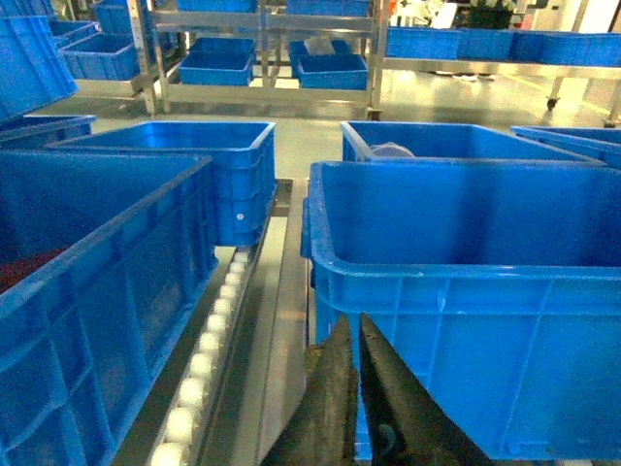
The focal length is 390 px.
The z-distance from the camera to the roller rail seen at (209, 350) is 42.6 cm.
Measured from the camera, the spot at (553, 390) is 26.9 cm away.
Of the spot at (87, 248) and the spot at (14, 412), the lower depth value goes to the spot at (14, 412).
